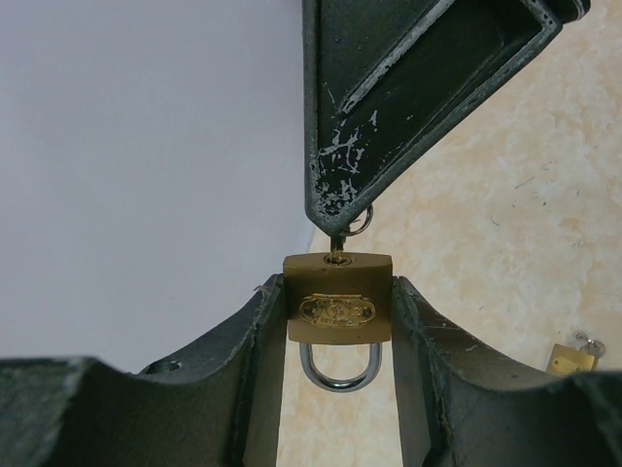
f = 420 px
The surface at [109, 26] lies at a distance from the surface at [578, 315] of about 26.6 in.
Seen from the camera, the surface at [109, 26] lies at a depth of 23.3 in.
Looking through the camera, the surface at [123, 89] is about 23.7 in away.
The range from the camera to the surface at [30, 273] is 20.8 in.
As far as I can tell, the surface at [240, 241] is 27.7 in from the camera.
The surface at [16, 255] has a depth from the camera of 20.5 in.
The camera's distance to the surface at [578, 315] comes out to 14.7 in.
